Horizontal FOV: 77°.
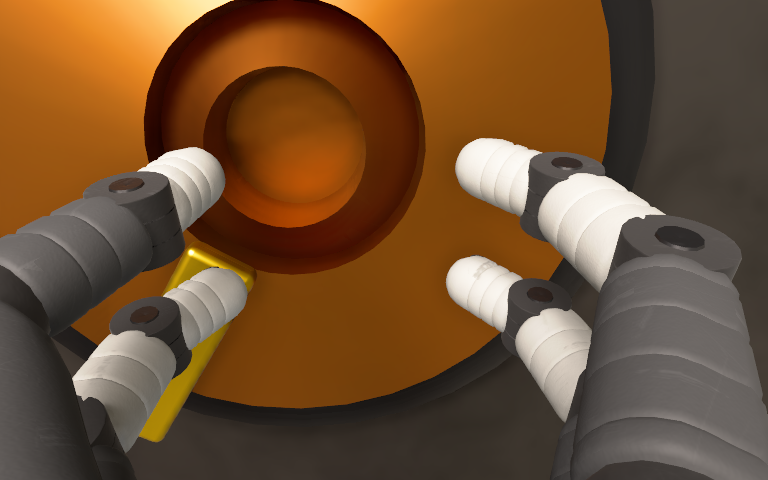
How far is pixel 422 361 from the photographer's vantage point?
0.665 ft

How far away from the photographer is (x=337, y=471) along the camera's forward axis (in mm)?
267

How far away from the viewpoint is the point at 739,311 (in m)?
0.066

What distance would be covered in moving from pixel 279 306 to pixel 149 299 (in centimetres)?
5.9

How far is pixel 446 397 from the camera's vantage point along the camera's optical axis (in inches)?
10.06

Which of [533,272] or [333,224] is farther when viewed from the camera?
[533,272]

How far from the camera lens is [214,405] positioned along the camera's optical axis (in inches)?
8.88

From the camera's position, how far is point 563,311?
0.121 metres

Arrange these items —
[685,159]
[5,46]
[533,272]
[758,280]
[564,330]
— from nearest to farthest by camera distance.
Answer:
1. [564,330]
2. [5,46]
3. [533,272]
4. [685,159]
5. [758,280]

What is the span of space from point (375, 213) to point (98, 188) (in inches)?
3.69

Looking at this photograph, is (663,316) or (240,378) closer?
(663,316)

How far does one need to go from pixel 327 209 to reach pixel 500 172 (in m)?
0.072

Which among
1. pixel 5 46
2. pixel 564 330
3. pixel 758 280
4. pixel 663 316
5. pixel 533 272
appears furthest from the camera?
pixel 758 280

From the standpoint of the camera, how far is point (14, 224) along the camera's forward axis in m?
0.171

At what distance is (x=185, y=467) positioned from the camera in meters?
0.259

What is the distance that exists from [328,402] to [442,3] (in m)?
0.161

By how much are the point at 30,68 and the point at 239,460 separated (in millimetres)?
207

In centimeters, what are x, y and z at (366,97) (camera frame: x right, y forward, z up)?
(-0.5, 15.1, 4.5)

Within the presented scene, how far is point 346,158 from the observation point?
0.596 ft

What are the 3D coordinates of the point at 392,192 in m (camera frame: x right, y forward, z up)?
(0.003, 0.173, 0.017)

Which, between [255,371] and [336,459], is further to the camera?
[336,459]

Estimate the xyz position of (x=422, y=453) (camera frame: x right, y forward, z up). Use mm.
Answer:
(21, 267, -118)
